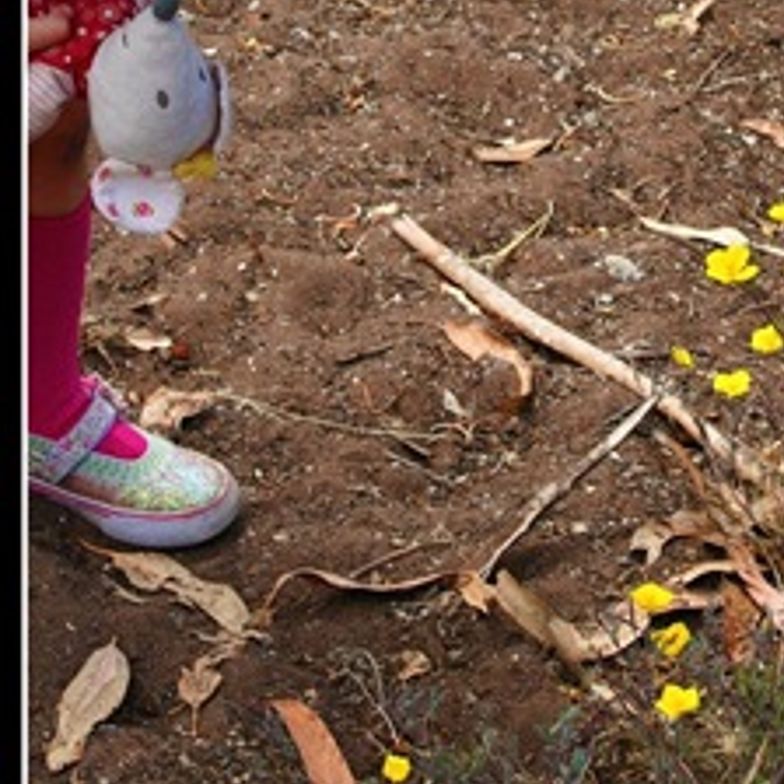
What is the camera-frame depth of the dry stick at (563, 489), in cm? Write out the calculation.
Edge pixels: (476, 574), (653, 397)
Physical size across the view ≈ 27.9 cm
Apparent size = √((653 - 476)² + (574 - 397)²) = 250 px
Focal length ≈ 2620 px
Distance = focal length · physical size / apparent size = 2620 · 27.9 / 250 = 292.4 cm
